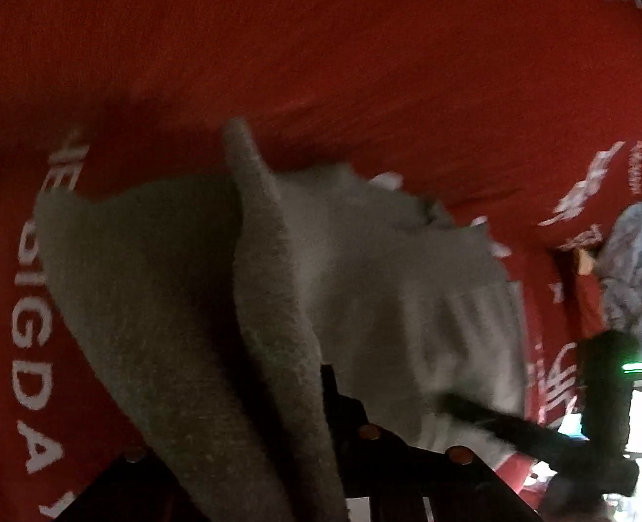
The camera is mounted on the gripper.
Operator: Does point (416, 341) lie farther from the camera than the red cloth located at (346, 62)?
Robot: Yes
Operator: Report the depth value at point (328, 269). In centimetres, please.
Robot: Depth: 19.3 centimetres.
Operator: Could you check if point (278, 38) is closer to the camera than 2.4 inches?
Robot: No
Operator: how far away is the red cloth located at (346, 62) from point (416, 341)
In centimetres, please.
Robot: It's about 18.0 centimetres.
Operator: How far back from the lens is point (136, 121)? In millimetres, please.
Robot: The camera is 125 millimetres from point (136, 121).
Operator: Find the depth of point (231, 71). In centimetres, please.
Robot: Depth: 11.6 centimetres.
